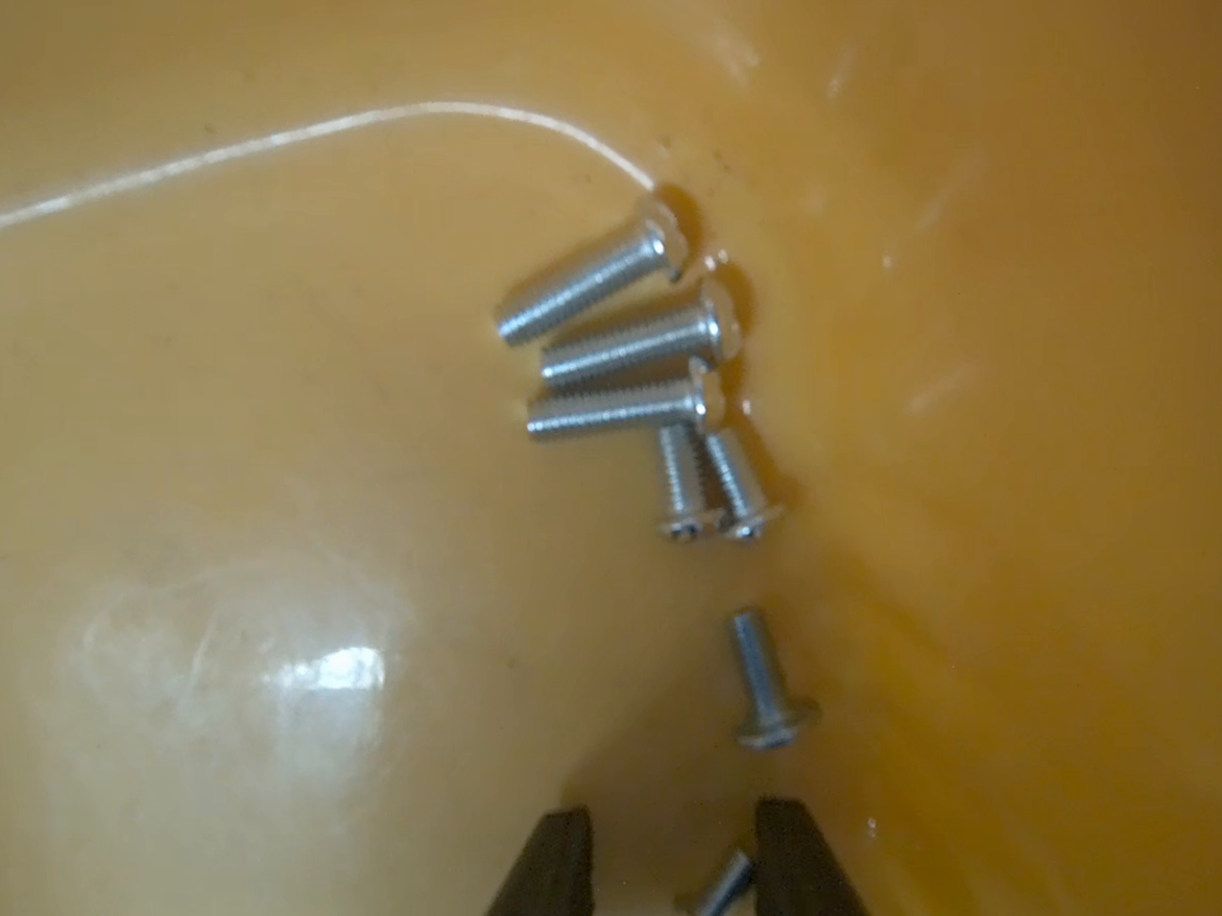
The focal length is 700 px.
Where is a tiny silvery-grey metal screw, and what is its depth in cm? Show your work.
Position in the image: (642, 246)
Opposite edges: (516, 345), (679, 224)
Apparent span = sqrt((679 - 516)^2 + (345 - 224)^2) = 203 px
Real span: about 2.4 cm
Depth = focal length * real span / apparent span = 700 * 2.4 / 203 = 8.3 cm
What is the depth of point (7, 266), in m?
0.079
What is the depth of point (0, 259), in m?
0.079
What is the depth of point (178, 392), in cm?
8.3
